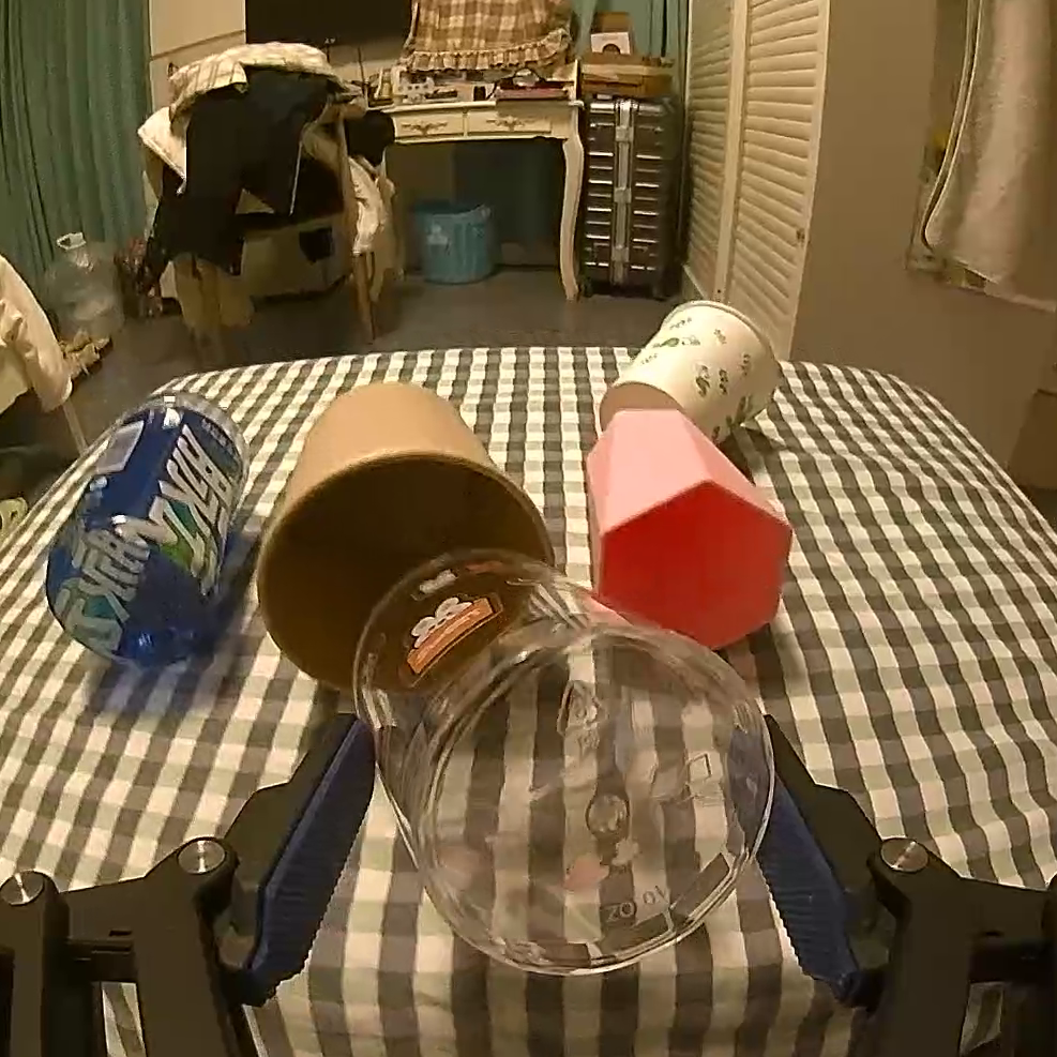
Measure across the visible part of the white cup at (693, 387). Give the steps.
Actual size ≈ 6.0 cm
Opposite edges: (643, 345), (740, 427)
Size in pixels = √((740 − 643)² + (427 − 345)²) = 127 px
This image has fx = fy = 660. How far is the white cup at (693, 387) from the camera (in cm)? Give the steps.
Depth = focal length × actual size ÷ size in pixels = 660 × 6.0 ÷ 127 = 31.2 cm
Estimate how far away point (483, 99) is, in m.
1.752
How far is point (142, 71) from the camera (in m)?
1.861
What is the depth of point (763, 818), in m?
0.089
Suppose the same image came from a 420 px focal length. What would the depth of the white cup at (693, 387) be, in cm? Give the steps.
Depth = focal length × actual size ÷ size in pixels = 420 × 6.0 ÷ 127 = 19.8 cm
